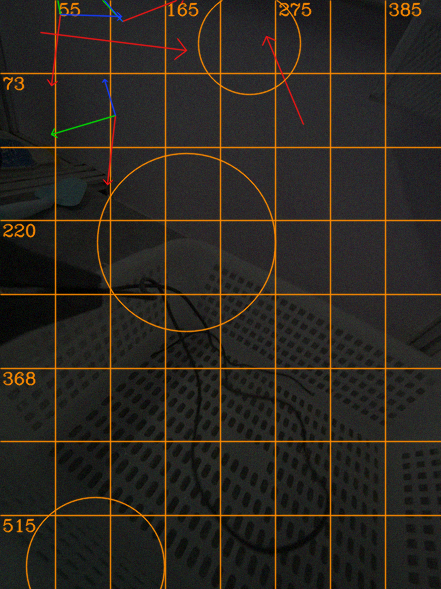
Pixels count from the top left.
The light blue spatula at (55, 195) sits 18.4 inches from the camera.
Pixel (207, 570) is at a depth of 6.9 inches.
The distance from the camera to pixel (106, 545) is 6.1 inches.
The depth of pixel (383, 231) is 15.7 inches.
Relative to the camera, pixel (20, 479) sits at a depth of 6.4 inches.
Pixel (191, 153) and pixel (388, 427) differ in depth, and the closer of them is pixel (388, 427).
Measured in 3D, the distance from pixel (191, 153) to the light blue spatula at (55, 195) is 9.9 inches.
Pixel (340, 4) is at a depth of 11.5 inches.
